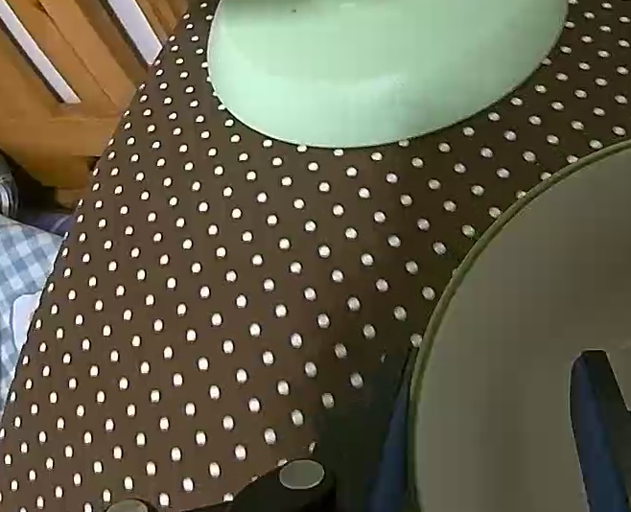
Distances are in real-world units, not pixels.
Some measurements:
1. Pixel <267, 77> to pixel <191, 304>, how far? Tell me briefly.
Pixel <267, 77> and pixel <191, 304> are 97 mm apart.
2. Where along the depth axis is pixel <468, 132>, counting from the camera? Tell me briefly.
From the lens, pixel <468, 132> is about 215 mm away.
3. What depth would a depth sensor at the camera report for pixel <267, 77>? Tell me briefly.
The depth of pixel <267, 77> is 239 mm.
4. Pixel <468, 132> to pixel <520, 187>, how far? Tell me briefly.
Straight-line distance, pixel <468, 132> to pixel <520, 187>: 33 mm.
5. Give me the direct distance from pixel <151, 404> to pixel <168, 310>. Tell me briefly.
From pixel <151, 404> to pixel <168, 310> it is 36 mm.
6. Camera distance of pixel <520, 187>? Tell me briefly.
Looking through the camera, pixel <520, 187> is about 196 mm away.
